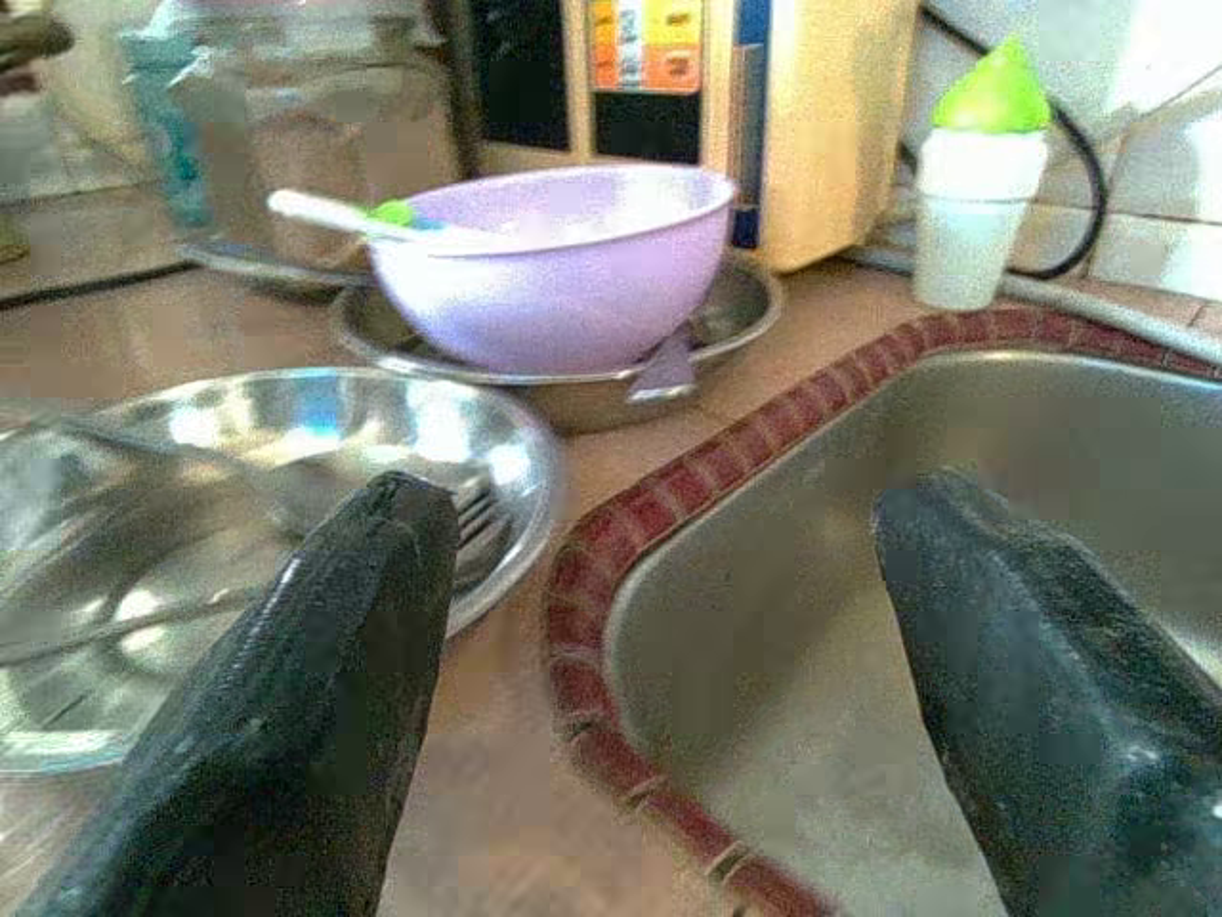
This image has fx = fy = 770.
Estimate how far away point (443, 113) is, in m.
0.400
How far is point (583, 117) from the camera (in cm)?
39.6
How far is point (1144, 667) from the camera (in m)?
0.060
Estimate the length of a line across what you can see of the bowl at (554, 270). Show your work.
Physical size ~ 12.1 cm
Endpoints: (379, 277), (717, 264)
Size in pixels = sqrt((717 - 379)**2 + (277 - 264)**2) = 338 px
